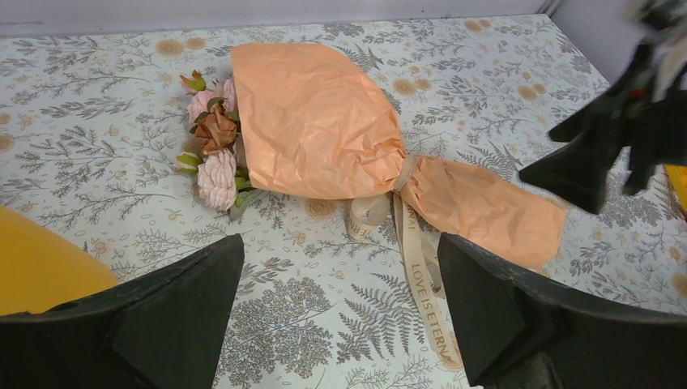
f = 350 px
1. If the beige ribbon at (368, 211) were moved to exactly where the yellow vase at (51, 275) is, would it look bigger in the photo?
yes
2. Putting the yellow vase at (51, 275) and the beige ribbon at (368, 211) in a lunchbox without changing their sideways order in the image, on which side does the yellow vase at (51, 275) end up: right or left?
left
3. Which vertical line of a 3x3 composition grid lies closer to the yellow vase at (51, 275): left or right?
left
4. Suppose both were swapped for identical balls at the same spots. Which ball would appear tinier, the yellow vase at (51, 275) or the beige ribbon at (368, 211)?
the beige ribbon
